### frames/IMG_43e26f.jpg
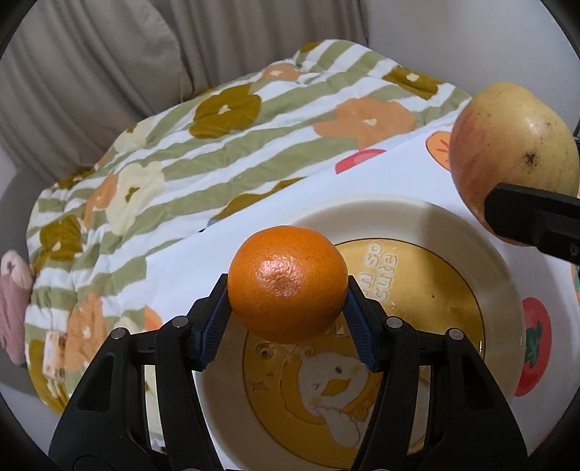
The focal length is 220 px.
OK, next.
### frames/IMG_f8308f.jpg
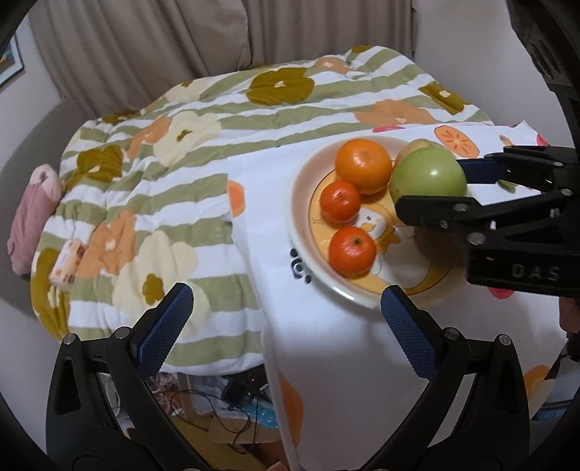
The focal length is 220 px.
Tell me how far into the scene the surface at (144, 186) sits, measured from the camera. 0.579 metres
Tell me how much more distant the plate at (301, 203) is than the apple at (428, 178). 0.089 metres
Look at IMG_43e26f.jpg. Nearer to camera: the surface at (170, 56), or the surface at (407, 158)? the surface at (407, 158)
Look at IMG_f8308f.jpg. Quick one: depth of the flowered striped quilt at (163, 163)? 0.616 metres
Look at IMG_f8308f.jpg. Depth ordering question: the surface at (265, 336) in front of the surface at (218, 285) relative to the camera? yes
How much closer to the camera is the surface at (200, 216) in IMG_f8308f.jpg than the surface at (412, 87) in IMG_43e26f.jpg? 0.095 metres
